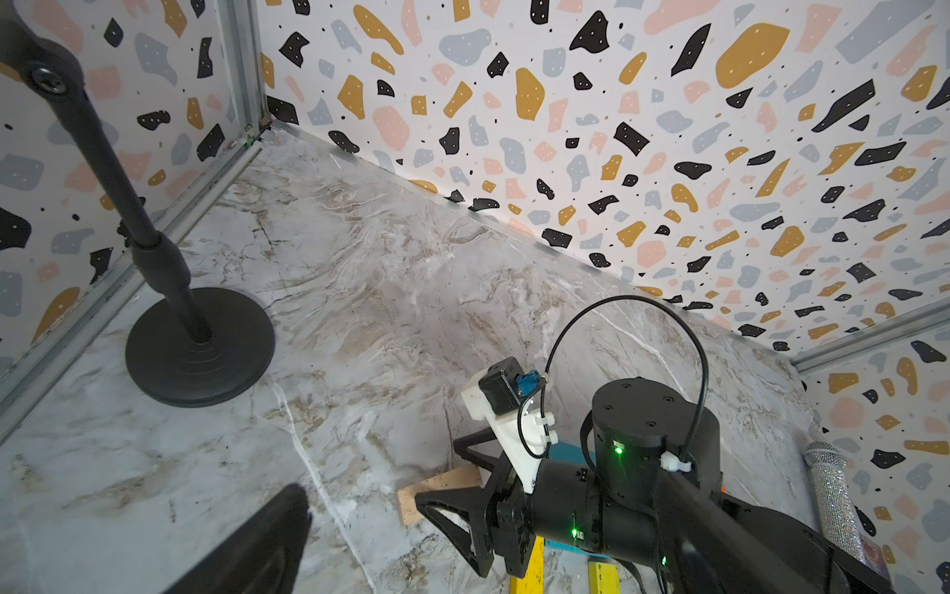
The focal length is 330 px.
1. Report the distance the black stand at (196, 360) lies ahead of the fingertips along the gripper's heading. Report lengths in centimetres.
19.1cm
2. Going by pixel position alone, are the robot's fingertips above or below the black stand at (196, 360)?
below
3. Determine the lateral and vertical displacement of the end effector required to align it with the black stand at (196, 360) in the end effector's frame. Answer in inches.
left by 9.9in, down by 3.5in
